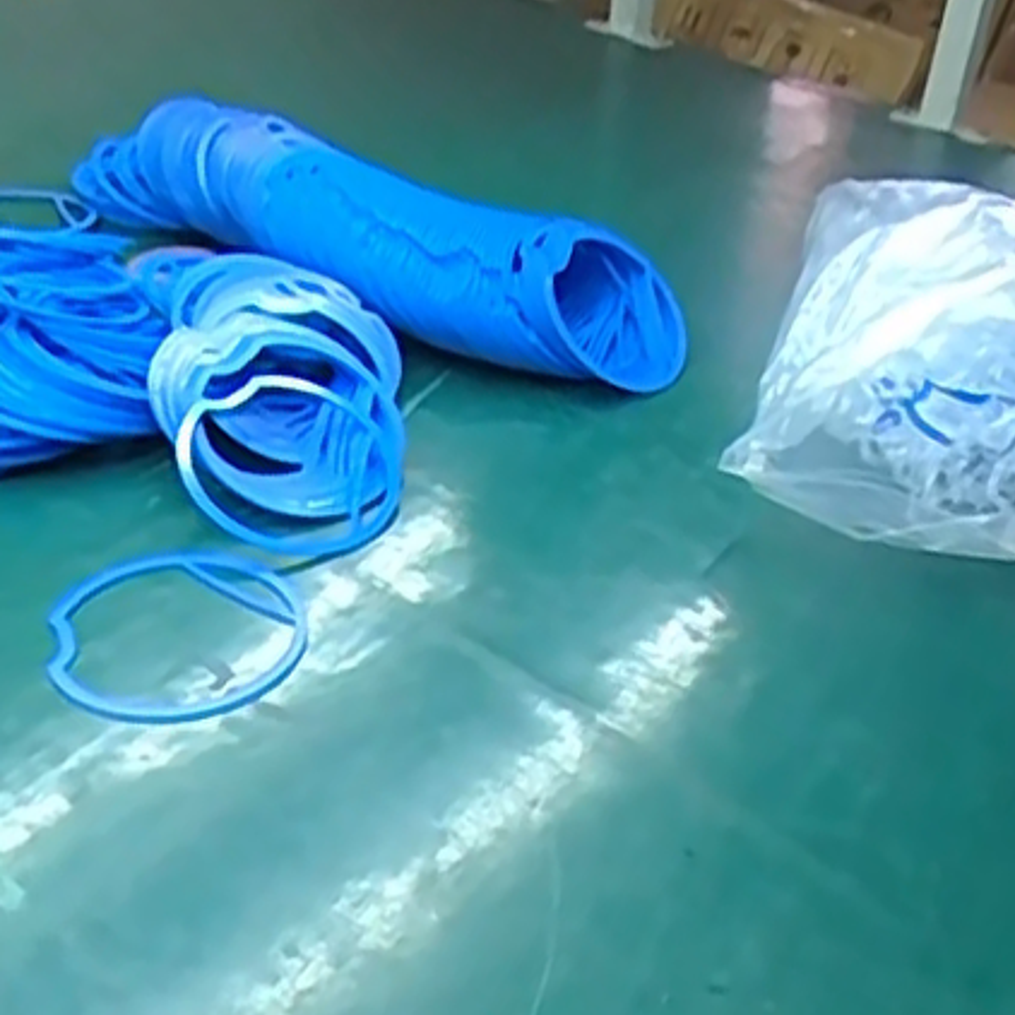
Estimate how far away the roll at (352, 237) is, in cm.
74.5
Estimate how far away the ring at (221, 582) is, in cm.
50.2
